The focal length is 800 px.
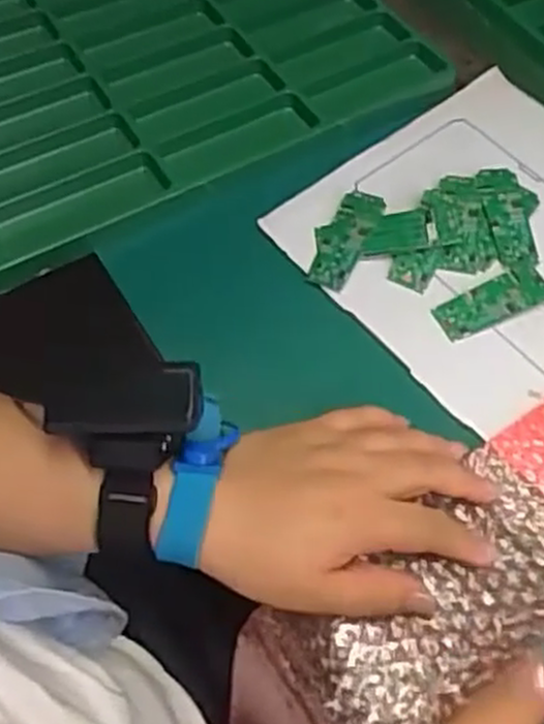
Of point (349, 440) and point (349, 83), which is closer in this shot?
point (349, 440)

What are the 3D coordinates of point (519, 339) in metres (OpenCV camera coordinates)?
(0.147, -0.014, 0.476)

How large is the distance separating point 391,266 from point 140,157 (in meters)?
0.180

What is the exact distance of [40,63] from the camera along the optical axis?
556 mm

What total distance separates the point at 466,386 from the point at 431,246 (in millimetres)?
92

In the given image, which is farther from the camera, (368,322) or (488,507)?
(368,322)

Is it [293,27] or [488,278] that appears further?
[293,27]

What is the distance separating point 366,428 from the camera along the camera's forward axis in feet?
1.380

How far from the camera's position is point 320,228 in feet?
1.645

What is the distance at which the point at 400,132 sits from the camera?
0.546 metres

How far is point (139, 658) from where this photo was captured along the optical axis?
0.524m

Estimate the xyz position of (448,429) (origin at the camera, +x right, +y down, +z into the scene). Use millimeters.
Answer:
(97, 36, 448)

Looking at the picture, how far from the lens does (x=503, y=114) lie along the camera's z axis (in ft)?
1.849

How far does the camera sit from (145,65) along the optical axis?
0.561 m

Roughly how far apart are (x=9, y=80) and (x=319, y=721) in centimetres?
45.1

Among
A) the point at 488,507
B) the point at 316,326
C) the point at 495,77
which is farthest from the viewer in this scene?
the point at 495,77

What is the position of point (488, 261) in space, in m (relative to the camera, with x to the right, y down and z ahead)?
(0.136, -0.063, 0.499)

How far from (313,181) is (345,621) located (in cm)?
26.9

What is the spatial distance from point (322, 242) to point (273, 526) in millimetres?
193

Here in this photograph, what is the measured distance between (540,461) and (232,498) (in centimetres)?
17.2

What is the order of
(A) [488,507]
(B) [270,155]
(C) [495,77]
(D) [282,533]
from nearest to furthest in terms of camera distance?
(D) [282,533]
(A) [488,507]
(B) [270,155]
(C) [495,77]

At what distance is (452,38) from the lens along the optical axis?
0.601 meters

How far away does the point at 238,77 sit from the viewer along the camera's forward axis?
56.0cm
